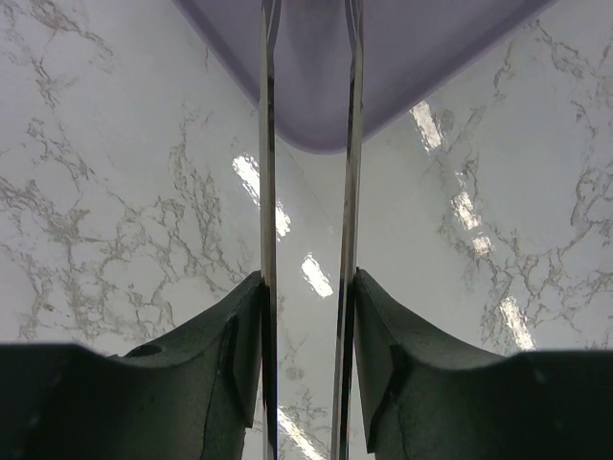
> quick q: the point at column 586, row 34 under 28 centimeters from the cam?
Yep.
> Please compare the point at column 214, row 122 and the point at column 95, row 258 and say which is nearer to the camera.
point at column 214, row 122
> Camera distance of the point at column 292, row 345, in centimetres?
26.1
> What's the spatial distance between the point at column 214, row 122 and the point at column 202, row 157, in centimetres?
2.1
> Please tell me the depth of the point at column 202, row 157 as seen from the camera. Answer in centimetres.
21.4
